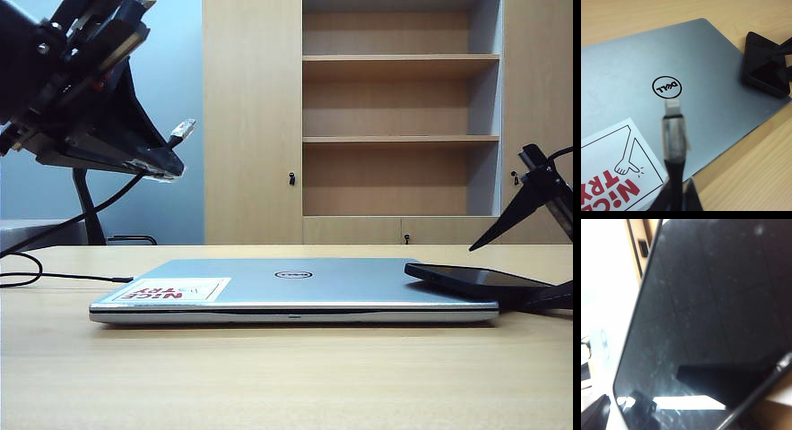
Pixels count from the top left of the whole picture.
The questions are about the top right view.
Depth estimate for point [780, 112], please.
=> Maybe 30.8 cm.
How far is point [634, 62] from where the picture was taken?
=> I'd say 28.8 cm.
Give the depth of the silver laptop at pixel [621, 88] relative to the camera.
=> The depth is 25.8 cm.
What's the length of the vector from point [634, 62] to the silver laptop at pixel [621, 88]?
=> Around 5.0 cm, point to point.
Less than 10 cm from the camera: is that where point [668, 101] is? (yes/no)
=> no
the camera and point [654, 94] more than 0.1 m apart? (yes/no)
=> yes
